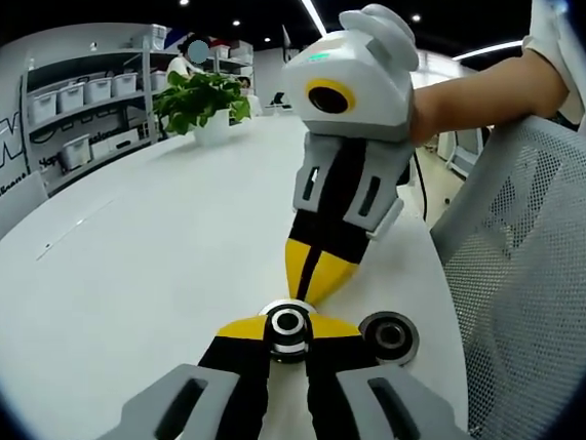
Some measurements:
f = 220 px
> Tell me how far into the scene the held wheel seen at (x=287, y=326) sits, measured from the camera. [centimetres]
about 12.4 centimeters
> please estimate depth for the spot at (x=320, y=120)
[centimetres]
about 12.7 centimeters
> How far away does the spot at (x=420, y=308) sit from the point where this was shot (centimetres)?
about 14.1 centimeters
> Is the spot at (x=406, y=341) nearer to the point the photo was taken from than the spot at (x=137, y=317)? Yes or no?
yes
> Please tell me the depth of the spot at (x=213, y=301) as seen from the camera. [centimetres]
about 15.8 centimeters
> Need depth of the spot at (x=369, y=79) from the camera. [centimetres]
about 8.3 centimeters
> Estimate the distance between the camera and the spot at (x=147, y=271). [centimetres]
about 18.3 centimeters
